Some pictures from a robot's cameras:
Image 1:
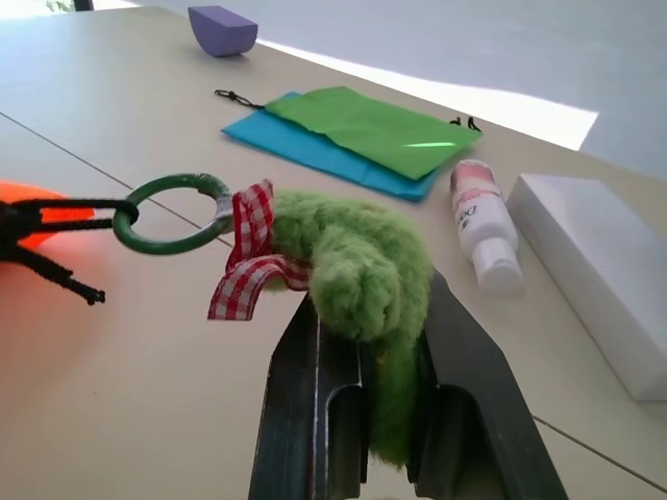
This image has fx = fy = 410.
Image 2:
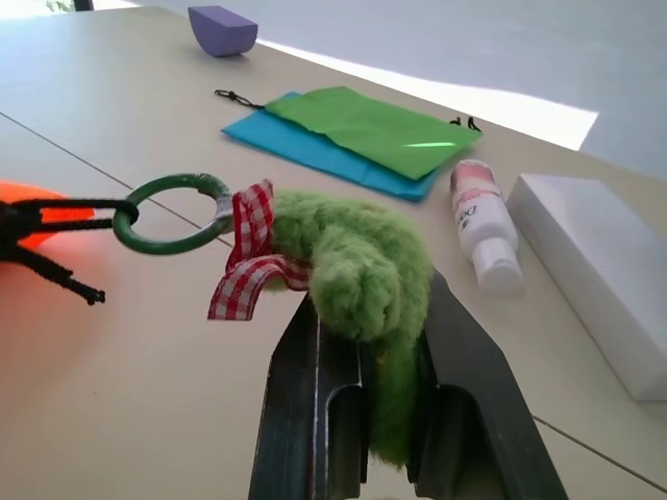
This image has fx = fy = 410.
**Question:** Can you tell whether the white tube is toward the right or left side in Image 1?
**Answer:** Right.

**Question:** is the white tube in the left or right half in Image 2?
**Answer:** Right.

